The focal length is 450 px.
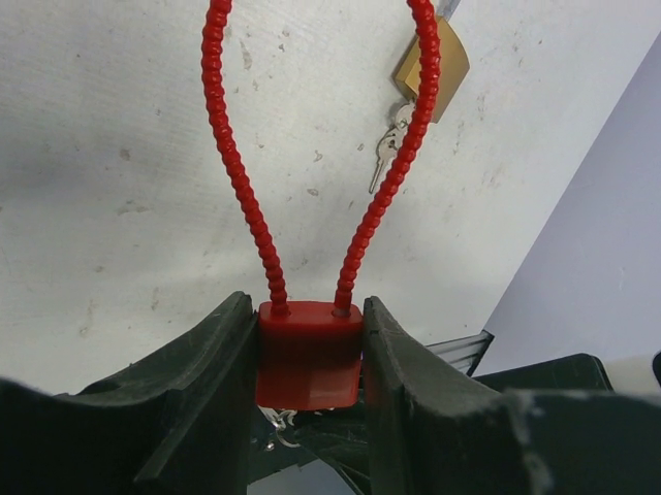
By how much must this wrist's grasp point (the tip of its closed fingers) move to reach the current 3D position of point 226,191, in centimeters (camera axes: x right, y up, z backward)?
(-4.8, 4.9, -8.9)

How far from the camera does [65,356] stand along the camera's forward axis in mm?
219

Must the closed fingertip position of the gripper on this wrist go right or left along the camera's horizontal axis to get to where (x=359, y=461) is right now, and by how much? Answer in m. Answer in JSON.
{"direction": "right", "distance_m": 0.019}

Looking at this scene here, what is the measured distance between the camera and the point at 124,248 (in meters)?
0.213

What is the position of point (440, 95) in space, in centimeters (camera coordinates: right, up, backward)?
(7.4, 10.2, -30.2)

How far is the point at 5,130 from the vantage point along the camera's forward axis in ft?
0.516

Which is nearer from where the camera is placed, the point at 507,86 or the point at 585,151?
the point at 507,86

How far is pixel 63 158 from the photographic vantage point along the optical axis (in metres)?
0.175

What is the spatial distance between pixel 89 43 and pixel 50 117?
1.21 inches

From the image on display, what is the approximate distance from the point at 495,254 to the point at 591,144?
22.8 cm

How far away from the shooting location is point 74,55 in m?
0.161

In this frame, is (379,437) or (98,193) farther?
(98,193)

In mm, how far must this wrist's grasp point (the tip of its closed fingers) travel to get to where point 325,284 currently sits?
198

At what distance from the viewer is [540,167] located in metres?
0.542

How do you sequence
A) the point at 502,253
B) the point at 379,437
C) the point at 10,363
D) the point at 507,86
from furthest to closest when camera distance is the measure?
the point at 502,253 → the point at 507,86 → the point at 10,363 → the point at 379,437

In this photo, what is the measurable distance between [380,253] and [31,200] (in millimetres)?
263

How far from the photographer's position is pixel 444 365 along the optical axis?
88 millimetres

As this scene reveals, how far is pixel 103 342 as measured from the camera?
23.1cm

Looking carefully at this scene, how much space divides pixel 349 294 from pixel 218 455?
0.065 m

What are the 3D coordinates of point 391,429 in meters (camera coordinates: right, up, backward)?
(0.010, -0.029, -0.071)

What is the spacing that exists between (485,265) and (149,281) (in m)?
0.456

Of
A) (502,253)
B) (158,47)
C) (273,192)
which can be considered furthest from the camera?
(502,253)

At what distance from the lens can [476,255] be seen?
0.539m

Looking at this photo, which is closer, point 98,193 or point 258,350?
point 258,350

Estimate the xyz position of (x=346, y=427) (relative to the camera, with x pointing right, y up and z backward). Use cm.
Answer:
(0.6, -6.7, -16.4)

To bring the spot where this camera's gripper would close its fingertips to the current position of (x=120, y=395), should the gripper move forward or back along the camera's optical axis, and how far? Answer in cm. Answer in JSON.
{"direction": "back", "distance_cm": 8.5}

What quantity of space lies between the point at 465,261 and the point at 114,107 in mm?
427
